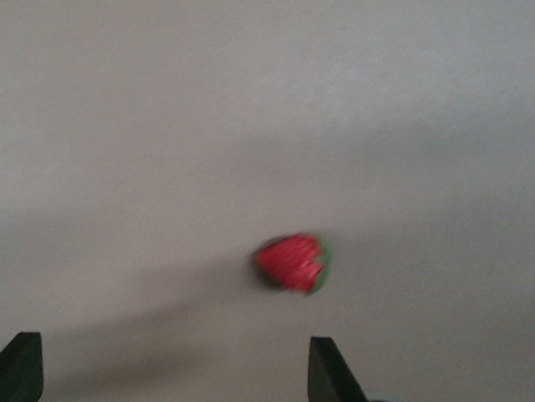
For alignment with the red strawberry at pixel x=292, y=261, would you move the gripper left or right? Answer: right
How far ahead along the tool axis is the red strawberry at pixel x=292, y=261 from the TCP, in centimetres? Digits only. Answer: 7
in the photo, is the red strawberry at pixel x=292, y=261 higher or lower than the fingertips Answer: higher
